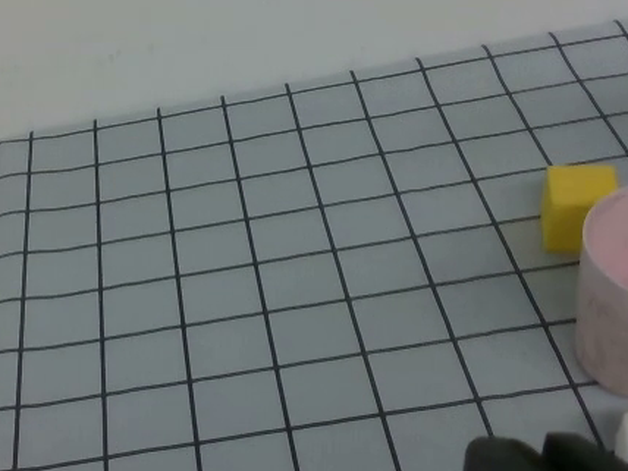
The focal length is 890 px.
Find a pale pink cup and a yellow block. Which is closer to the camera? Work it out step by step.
Pale pink cup: at (618, 254), depth ≈ 45.8 cm
Yellow block: at (572, 185), depth ≈ 54.5 cm
Compare the depths: 45.8 < 54.5
Closer: pale pink cup
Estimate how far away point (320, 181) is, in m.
0.644
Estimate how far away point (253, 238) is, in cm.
61.2
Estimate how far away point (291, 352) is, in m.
0.535
